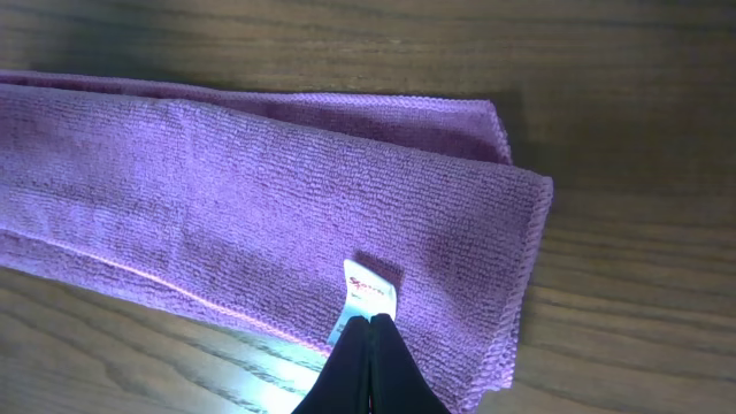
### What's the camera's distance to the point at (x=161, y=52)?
19.9 centimeters

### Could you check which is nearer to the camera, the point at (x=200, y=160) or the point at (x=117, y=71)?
the point at (x=200, y=160)

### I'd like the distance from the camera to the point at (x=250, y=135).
15.3 centimeters

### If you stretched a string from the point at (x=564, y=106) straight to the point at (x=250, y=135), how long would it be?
12.9 centimeters

